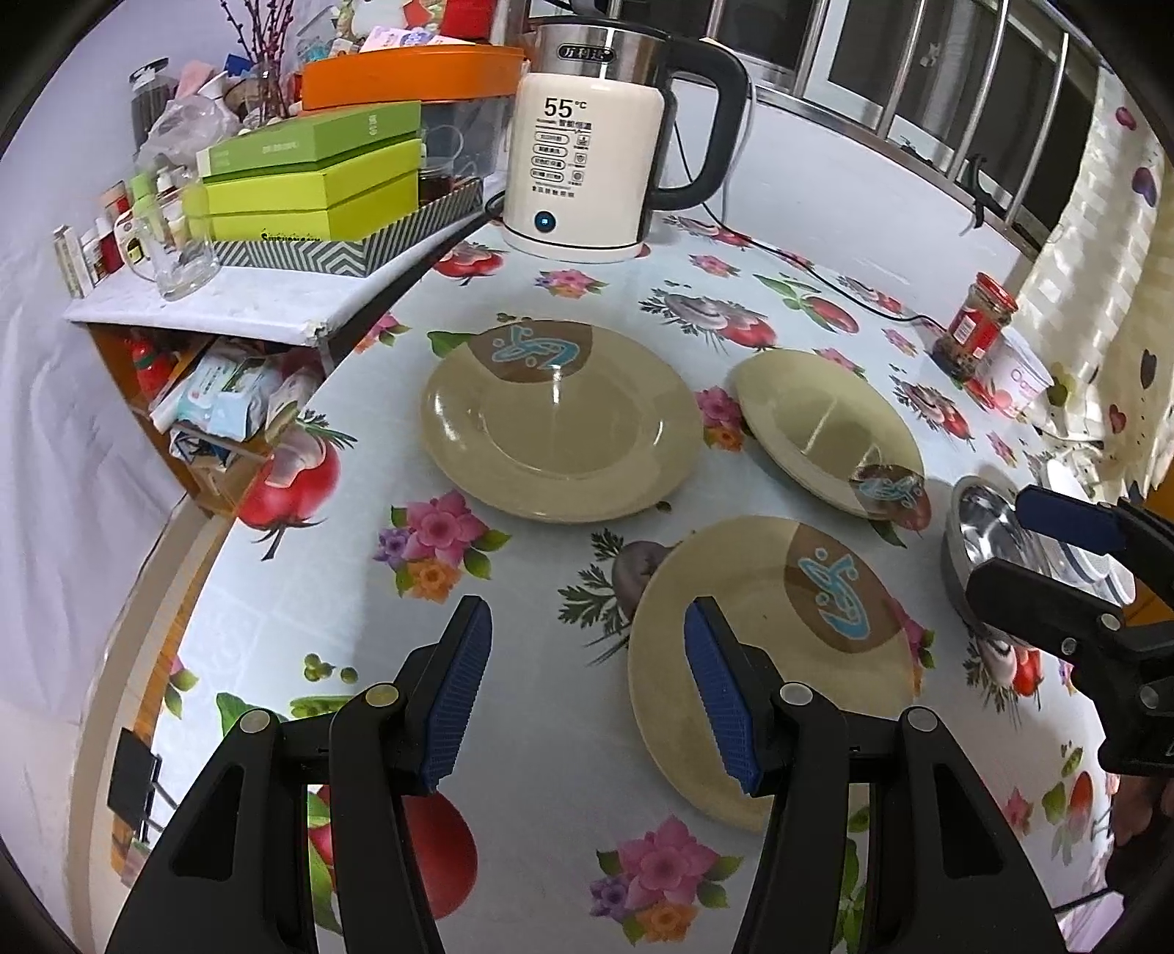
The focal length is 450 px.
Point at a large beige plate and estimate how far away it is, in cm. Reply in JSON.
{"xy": [560, 422], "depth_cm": 24.2}
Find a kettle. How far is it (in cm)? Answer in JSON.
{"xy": [596, 104], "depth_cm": 25.7}
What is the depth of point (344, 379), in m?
0.246
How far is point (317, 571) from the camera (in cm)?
17.8
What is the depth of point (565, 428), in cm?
24.0
